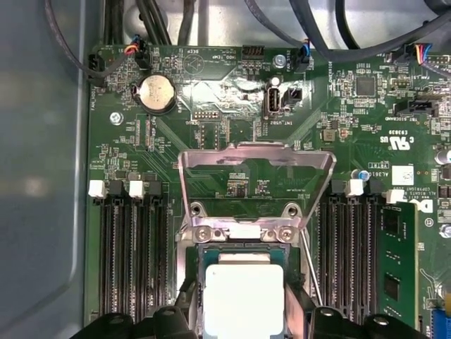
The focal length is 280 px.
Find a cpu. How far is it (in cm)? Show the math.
Location: (243, 296)
Endpoints: (203, 301), (284, 301)
Size in the image = 284 - 203 = 81 px
True size ~ 4.3 cm
Depth = focal length * true size / size in the image = 280 * 4.3 / 81 = 14.9 cm
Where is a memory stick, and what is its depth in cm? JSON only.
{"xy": [395, 248], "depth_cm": 14.3}
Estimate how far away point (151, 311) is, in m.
0.156
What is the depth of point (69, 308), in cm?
14.6
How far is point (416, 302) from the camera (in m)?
0.129
